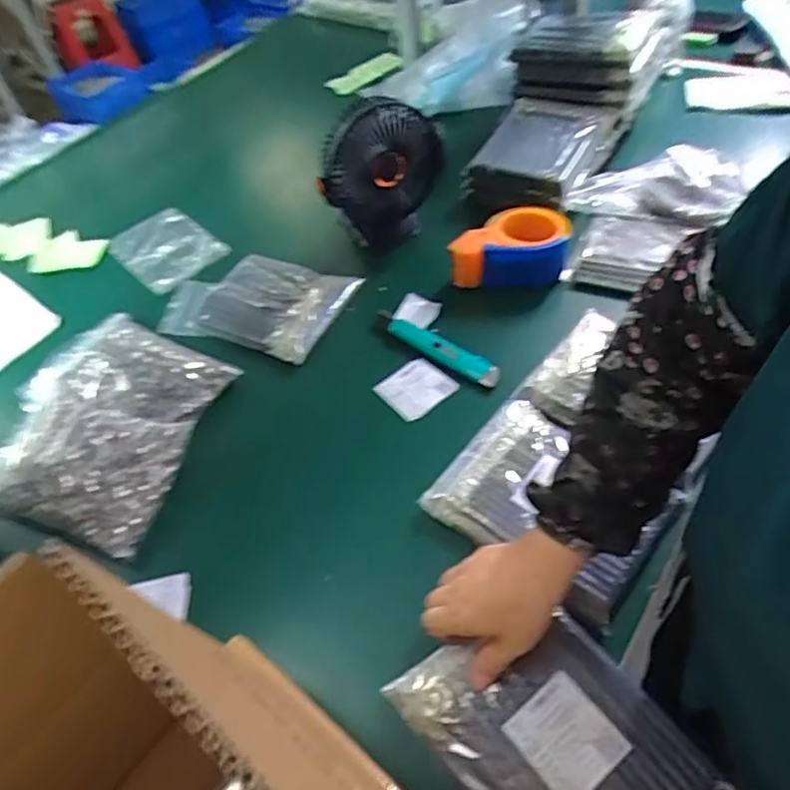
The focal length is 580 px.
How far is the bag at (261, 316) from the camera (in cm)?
73.3
